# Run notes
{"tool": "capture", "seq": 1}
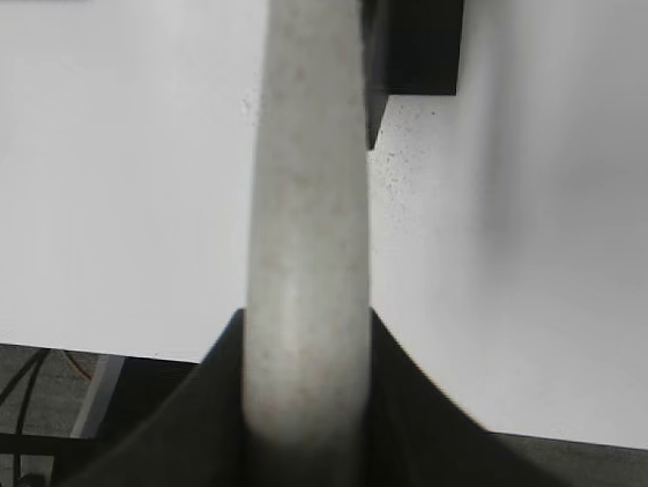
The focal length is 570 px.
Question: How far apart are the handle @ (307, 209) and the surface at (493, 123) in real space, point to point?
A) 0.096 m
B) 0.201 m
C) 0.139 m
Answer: B

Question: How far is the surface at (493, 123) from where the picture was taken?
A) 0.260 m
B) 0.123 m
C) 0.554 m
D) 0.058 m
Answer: A

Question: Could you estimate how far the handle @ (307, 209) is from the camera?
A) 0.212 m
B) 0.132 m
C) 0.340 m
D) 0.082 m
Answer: D

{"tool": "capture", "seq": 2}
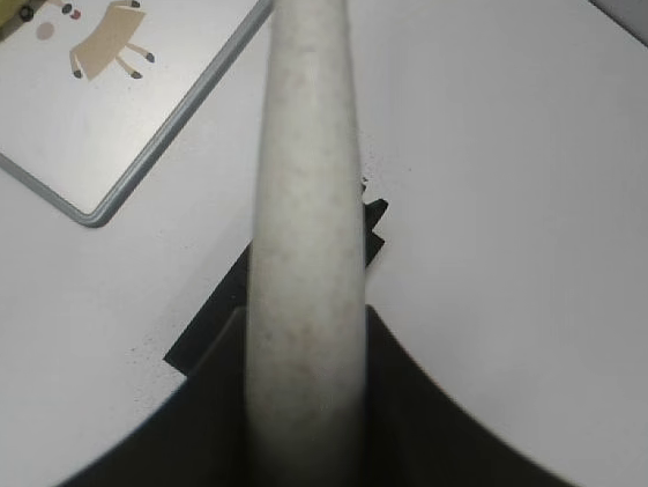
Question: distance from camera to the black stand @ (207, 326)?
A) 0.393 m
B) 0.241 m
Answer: A

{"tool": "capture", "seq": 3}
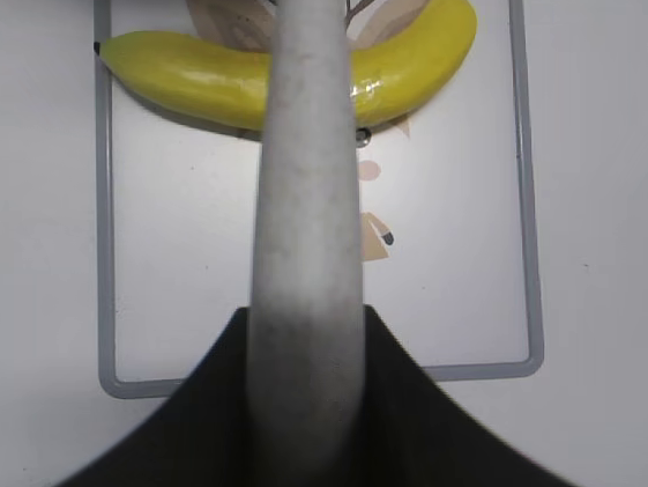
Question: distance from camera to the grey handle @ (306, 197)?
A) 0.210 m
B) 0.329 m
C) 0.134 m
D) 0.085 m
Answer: D

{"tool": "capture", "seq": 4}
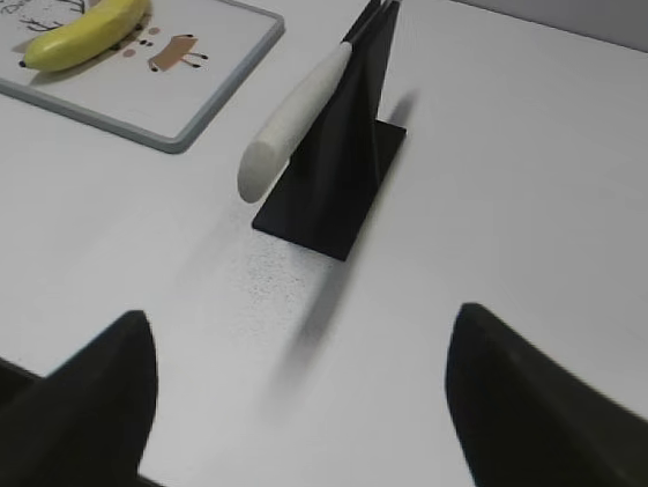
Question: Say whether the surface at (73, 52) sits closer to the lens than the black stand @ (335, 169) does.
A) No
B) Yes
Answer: A

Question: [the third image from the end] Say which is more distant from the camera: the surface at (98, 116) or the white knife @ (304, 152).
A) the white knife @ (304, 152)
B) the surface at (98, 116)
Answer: B

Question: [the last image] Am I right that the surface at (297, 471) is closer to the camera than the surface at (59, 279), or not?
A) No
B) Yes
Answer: B

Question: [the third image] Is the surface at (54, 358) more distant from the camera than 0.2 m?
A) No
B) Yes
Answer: B

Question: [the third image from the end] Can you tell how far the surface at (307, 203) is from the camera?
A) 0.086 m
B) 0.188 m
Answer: A

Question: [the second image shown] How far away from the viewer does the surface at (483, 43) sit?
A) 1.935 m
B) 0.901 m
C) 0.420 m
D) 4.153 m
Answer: C

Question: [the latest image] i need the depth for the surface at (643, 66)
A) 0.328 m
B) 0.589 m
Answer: B

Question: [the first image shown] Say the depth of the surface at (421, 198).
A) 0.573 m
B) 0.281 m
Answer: B

